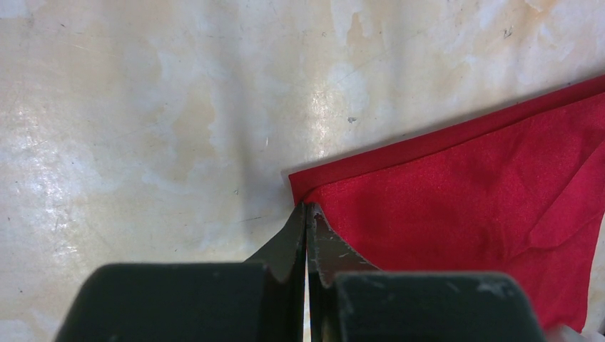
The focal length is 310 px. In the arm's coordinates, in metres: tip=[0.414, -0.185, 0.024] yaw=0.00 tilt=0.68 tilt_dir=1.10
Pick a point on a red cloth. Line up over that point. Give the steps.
Red cloth: at (475, 197)
Going straight down, the gripper lands at: (304, 207)
Offset right in the image: about 0.109 m
Offset up in the image: about -0.007 m (measured in the arm's xy plane; from this camera angle, the point appears above the landing spot)
Image right, in the arm's axes = (cos(yaw), sin(yaw)) = (cos(0.00), sin(0.00)) = (1.000, 0.000)
Image up, in the arm's axes = (-sin(yaw), cos(yaw)) = (0.000, 1.000)
Move = offset right * image right + offset up * image up = 0.109 * (1.000, 0.000) + (-0.007) * (0.000, 1.000) = (0.109, -0.007) m
New position = tip + move = (0.414, -0.185) + (0.109, -0.007) = (0.523, -0.192) m
Length of the move = sqrt(0.109^2 + (-0.007)^2) = 0.109 m
Already lined up (within 0.02 m)? 0.109 >= 0.02, so no
